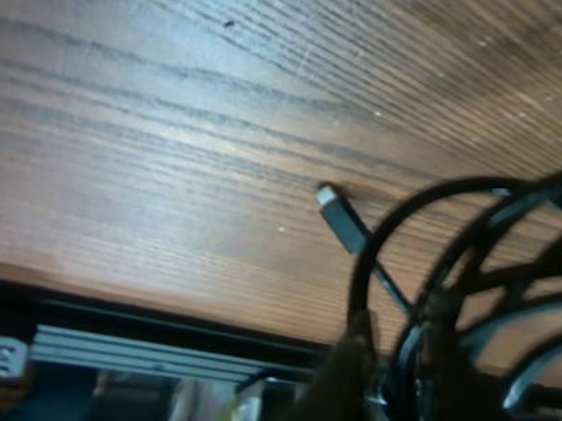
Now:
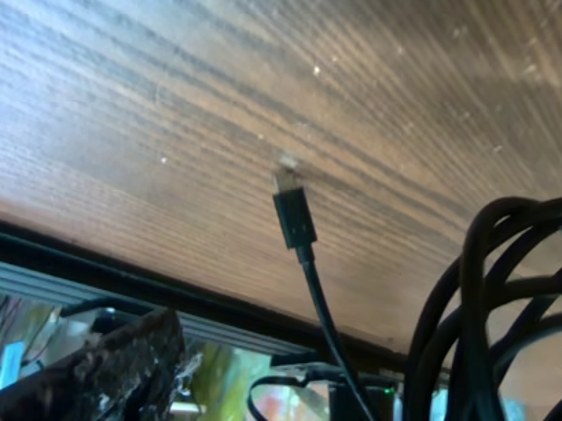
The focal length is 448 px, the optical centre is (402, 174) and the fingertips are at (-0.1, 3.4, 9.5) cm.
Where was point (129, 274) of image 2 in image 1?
[280, 344]
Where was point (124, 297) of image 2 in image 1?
[280, 366]
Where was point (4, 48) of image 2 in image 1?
[155, 168]
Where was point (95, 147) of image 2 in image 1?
[229, 232]
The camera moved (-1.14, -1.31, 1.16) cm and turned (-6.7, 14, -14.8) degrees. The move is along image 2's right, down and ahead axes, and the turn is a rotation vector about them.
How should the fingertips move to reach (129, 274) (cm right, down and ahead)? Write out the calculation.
In image 1: (280, 344)
Lens distortion: small
Corrected for the turn = (280, 344) rotated by (6.7, -14, 14.8) degrees = (121, 249)
Shift in y = 249 − 274 = -25 px
Pixels from centre = 249 − 174 = 75 px
Depth = (focal length × move down − pixels from centre × move ahead) ÷ shift = (448 × (-1.31) − 75 × 1.16) ÷ (-25) = (-586.88 − 87) ÷ (-25) = -673.88 ÷ (-25) = 27.0 cm
Right of the camera ≈ -16.6 cm
Down from the camera ≈ 6.1 cm
Offset = (right, down, depth) − fingertips = (-16.6, 6.1, 27.0) − (-0.1, 3.4, 9.5) = (-16.5, 2.7, 17.5) cm
Between the fingers? no
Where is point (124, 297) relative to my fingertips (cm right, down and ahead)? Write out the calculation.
In image 1: (280, 366)
Lens distortion: small
Corrected for the turn = (280, 366) rotated by (6.7, -14, 14.8) degrees = (116, 271)
Shift in y = 271 − 297 = -26 px
Pixels from centre = 271 − 174 = 97 px
Depth = (focal length × move down − pixels from centre × move ahead) ÷ shift = (448 × (-1.31) − 97 × 1.16) ÷ (-26) = (-586.88 − 112.52) ÷ (-26) = -699.4 ÷ (-26) = 26.9 cm
Right of the camera ≈ -16.9 cm
Down from the camera ≈ 7.5 cm
Offset = (right, down, depth) − fingertips = (-16.9, 7.5, 26.9) − (-0.1, 3.4, 9.5) = (-16.8, 4.1, 17.4) cm
Between the fingers? no
